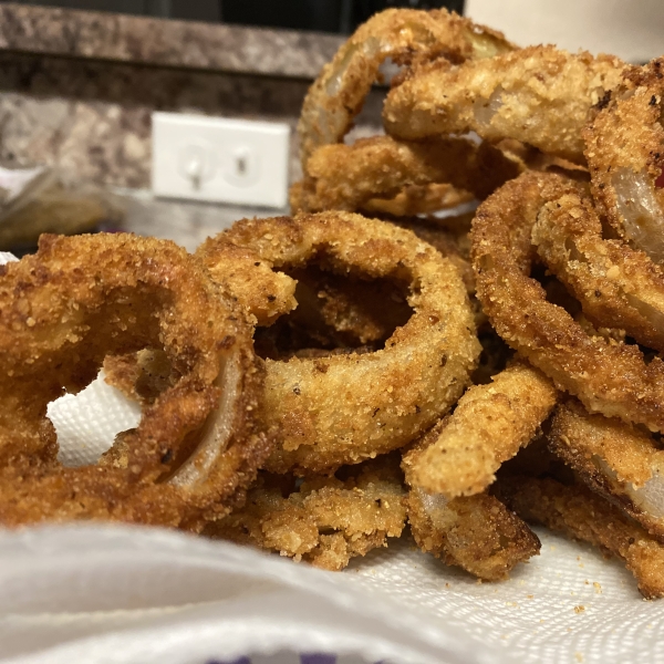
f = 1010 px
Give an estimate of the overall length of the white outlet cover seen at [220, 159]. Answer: about 11.4 cm
